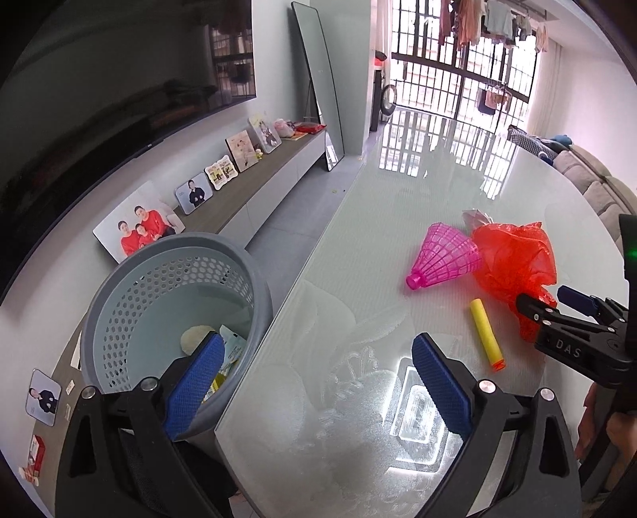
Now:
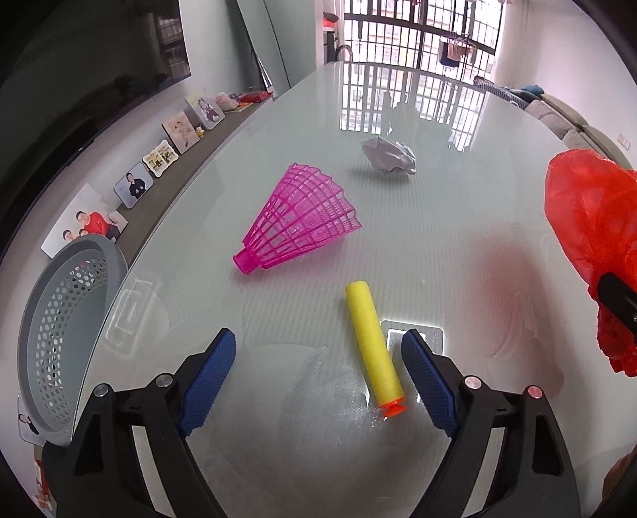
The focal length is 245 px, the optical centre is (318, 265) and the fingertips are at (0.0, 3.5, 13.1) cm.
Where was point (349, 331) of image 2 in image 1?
[471, 327]
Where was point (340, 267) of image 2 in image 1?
[461, 290]
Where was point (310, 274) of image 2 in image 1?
[446, 292]
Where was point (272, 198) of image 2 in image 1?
[429, 243]
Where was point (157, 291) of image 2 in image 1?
[334, 294]
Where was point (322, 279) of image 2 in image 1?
[453, 295]
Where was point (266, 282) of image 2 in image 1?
[422, 294]
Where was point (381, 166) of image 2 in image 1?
[474, 228]
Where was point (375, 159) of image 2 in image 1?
[470, 223]
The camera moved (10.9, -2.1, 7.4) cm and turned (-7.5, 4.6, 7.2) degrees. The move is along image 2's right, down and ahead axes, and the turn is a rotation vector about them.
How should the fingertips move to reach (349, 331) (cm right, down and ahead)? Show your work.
Same point in image 1: (471, 327)
Lens distortion: too large to triangulate
Depth ≈ 12.4 cm
Right of the camera = (x - centre x) · depth / focal length = (349 - 318) · 12.4 / 245 = 1.6 cm
Down from the camera = (y - centre y) · depth / focal length = (331 - 265) · 12.4 / 245 = 3.3 cm
Offset = (right, down, depth) - fingertips = (1.6, 3.3, 12.4) - (0.0, 3.5, 13.1) = (1.6, -0.2, -0.7) cm
Between the fingers? yes
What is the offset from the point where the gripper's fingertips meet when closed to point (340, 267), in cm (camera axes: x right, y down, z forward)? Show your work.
Same point in image 1: (461, 290)
Lens distortion: too large to triangulate
Depth ≈ 14.7 cm
Right of the camera = (x - centre x) · depth / focal length = (340 - 318) · 14.7 / 245 = 1.3 cm
Down from the camera = (y - centre y) · depth / focal length = (267 - 265) · 14.7 / 245 = 0.1 cm
Offset = (right, down, depth) - fingertips = (1.3, 0.1, 14.7) - (0.0, 3.5, 13.1) = (1.3, -3.4, 1.6) cm
Between the fingers? no
